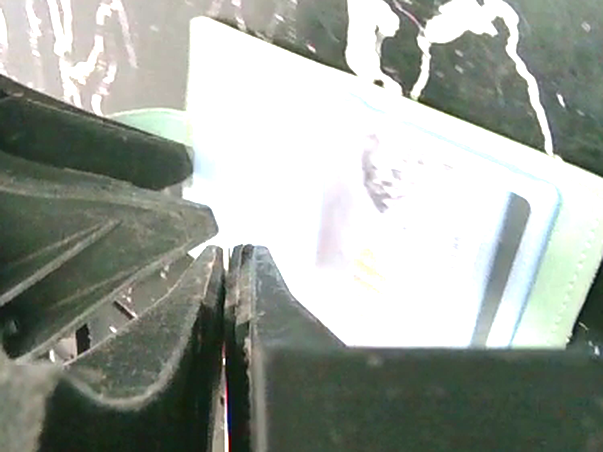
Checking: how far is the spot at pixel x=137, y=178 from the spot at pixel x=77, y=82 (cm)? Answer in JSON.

{"value_cm": 11.4}

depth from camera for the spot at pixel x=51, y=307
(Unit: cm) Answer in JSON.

{"value_cm": 19.9}

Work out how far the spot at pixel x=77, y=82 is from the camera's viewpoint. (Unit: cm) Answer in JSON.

{"value_cm": 32.3}

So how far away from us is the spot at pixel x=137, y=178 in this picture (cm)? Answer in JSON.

{"value_cm": 24.1}

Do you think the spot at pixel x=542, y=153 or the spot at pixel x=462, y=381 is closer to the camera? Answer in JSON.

{"value": "spot at pixel x=462, y=381"}

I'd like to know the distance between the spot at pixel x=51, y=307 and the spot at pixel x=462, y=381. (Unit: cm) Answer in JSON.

{"value_cm": 18.8}

